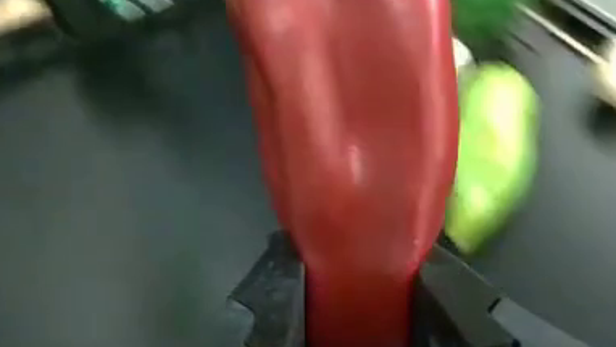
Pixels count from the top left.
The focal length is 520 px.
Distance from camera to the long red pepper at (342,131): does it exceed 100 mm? no
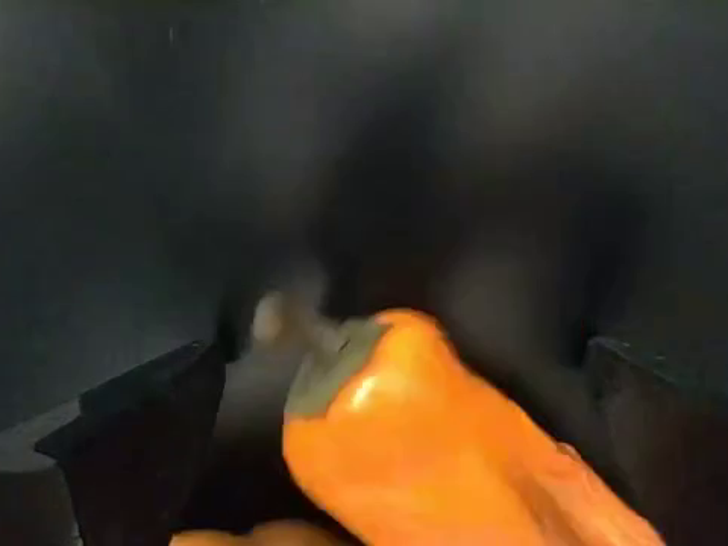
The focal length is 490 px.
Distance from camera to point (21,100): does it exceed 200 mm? no
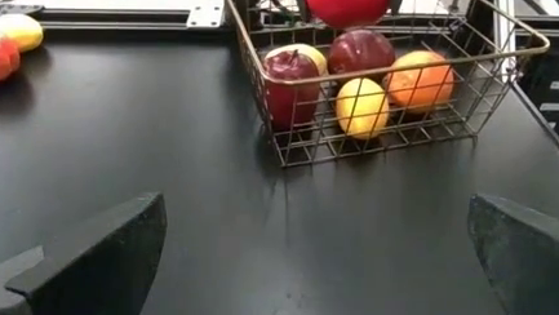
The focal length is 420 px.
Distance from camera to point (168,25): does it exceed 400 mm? yes
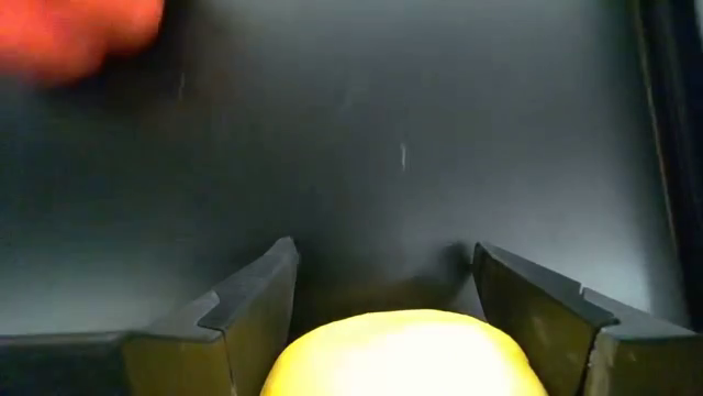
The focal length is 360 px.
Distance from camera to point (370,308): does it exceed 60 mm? yes
